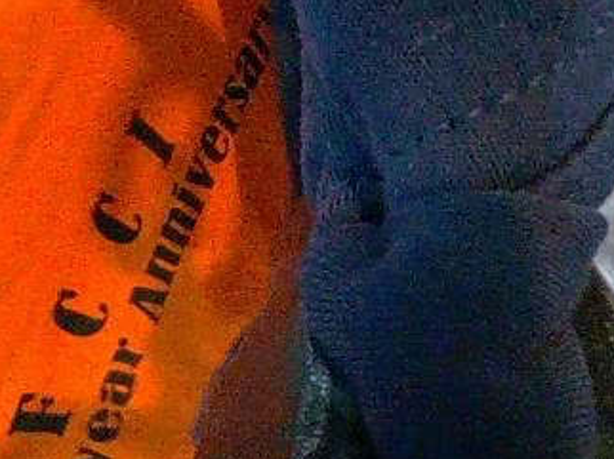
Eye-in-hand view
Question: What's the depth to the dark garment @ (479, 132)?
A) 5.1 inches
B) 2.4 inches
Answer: B)

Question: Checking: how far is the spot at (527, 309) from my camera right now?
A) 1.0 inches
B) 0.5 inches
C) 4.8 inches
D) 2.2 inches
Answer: D)

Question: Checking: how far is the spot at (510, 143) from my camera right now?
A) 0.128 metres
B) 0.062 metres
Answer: B)

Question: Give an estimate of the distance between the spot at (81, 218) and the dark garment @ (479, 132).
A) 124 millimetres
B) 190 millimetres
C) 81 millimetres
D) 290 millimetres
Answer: B)

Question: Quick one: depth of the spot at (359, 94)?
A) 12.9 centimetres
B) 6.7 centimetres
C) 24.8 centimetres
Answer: B)

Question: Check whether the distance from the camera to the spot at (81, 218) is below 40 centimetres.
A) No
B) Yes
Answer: B)

